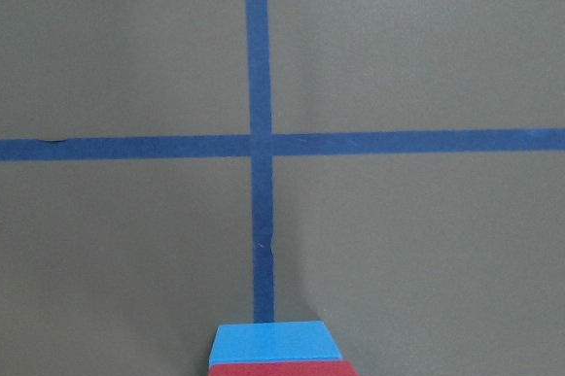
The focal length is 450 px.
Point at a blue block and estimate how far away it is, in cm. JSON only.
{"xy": [302, 349], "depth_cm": 17.6}
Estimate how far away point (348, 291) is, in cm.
21.5
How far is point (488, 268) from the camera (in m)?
0.213
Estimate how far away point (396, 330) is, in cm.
21.6
